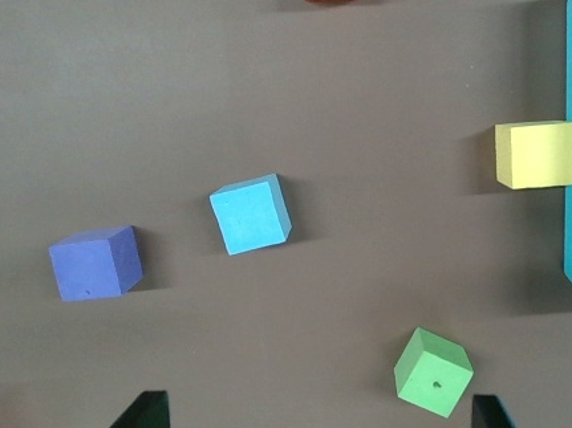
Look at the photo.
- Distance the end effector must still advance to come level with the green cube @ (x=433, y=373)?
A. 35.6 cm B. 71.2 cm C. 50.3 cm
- A. 35.6 cm
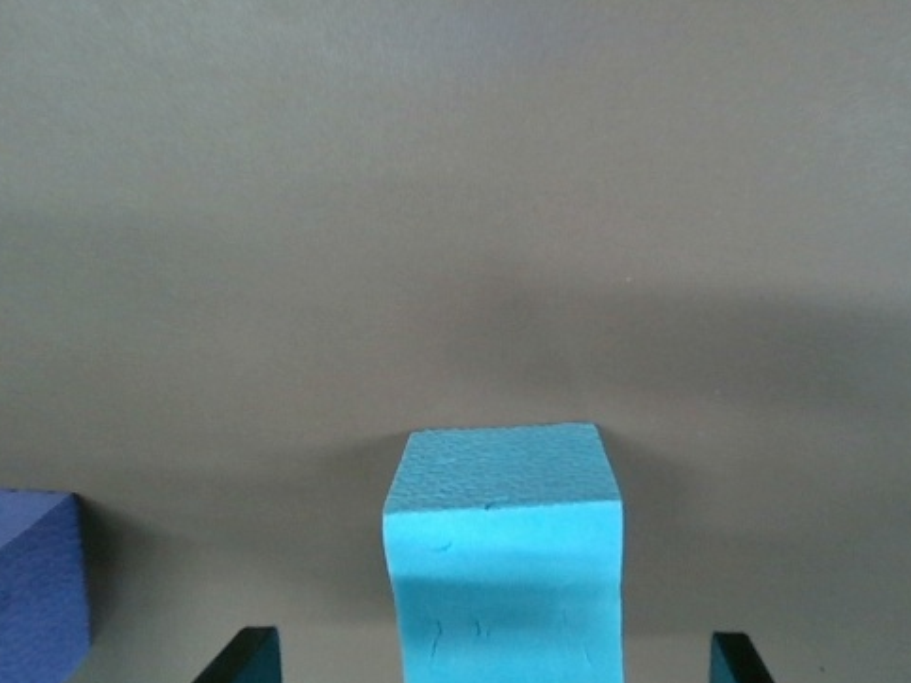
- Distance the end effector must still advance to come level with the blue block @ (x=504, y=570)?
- 2.0 cm
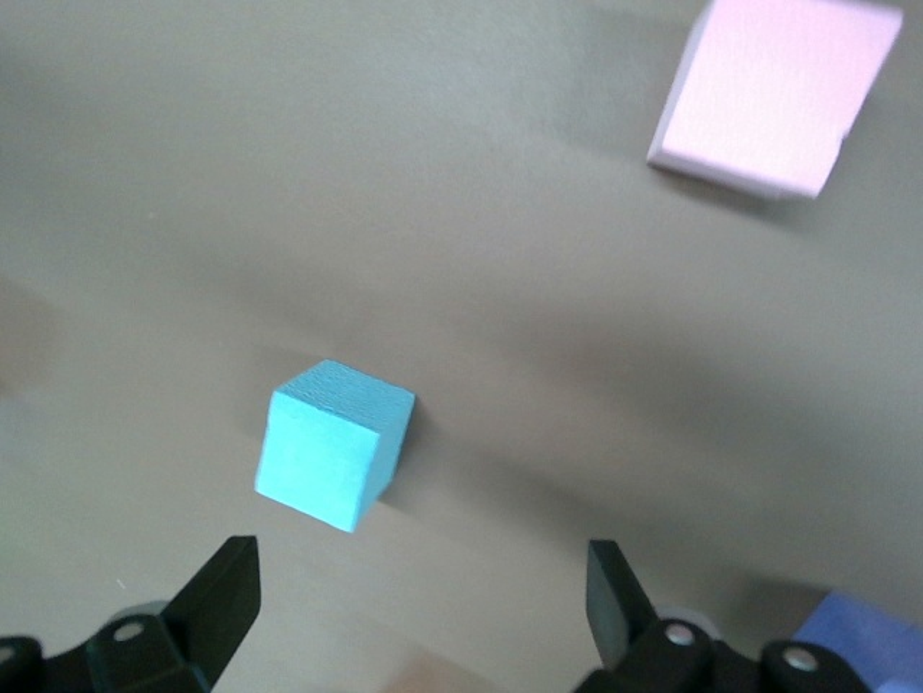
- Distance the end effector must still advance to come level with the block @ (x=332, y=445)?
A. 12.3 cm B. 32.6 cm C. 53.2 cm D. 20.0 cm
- A. 12.3 cm
